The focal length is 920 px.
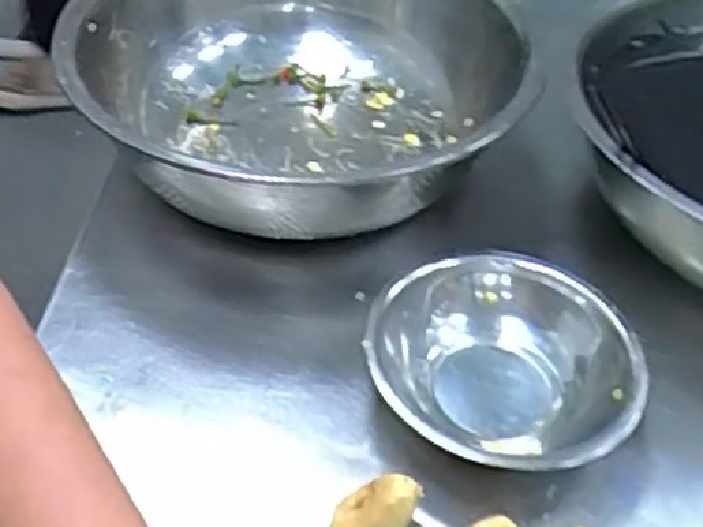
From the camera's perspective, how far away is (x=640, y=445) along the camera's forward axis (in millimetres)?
612

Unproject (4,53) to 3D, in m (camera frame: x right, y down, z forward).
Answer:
(-0.902, -0.544, 2.284)

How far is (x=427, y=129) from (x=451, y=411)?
307 millimetres

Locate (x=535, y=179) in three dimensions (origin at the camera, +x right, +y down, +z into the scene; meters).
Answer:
(0.157, -0.074, 0.805)

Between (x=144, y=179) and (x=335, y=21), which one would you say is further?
(x=335, y=21)

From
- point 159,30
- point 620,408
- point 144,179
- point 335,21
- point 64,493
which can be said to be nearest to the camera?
point 64,493

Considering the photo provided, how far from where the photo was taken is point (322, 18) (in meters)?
0.872

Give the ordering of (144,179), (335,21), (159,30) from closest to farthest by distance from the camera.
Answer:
1. (144,179)
2. (159,30)
3. (335,21)

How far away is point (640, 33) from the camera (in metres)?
0.853

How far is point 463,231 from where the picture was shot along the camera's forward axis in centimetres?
73.7

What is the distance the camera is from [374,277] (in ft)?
2.291

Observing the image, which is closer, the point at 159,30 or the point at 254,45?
the point at 159,30

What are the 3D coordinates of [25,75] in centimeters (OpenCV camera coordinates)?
(-82.8, -47.6, 223.6)

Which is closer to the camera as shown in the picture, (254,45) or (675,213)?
(675,213)

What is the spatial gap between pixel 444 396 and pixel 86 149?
5.428 feet

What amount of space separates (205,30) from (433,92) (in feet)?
0.714

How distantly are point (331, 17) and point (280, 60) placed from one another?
2.58 inches

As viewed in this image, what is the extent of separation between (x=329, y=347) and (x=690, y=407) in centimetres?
24.3

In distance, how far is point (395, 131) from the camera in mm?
831

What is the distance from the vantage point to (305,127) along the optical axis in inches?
33.12

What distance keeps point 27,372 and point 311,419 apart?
31.2 centimetres

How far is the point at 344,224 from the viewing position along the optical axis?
682 mm

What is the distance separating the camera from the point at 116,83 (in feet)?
2.598
